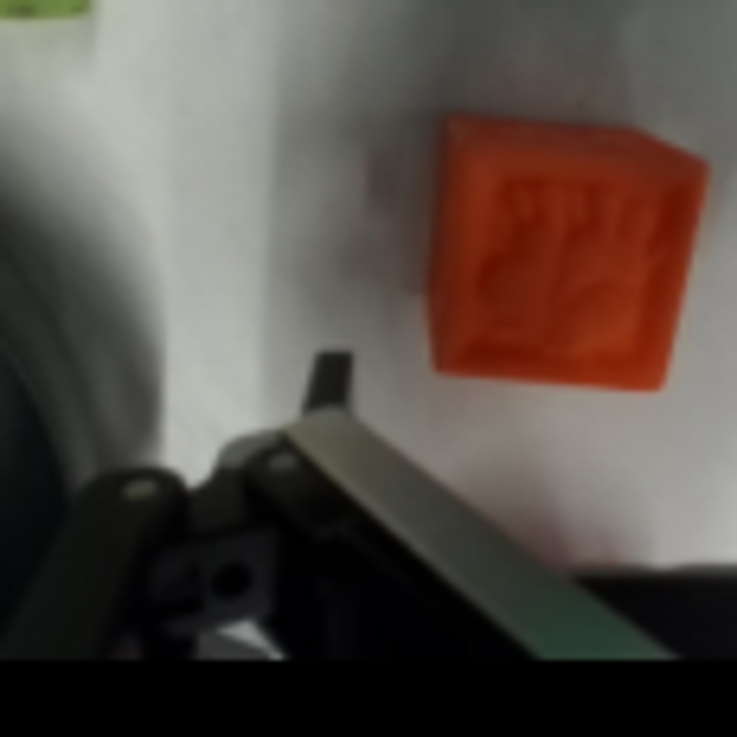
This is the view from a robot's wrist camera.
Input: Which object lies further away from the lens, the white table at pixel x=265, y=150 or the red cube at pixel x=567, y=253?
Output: The white table, by depth.
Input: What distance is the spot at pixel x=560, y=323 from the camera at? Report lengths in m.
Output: It's about 0.168 meters away.
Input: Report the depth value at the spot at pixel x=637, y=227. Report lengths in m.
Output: Approximately 0.156 meters.
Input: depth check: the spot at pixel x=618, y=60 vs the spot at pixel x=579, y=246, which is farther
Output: The spot at pixel x=618, y=60 sits farther back.
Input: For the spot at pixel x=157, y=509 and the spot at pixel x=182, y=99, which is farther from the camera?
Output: That's the spot at pixel x=182, y=99.
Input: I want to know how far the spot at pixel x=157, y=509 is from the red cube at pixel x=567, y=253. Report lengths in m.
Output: My estimate is 0.101 meters.
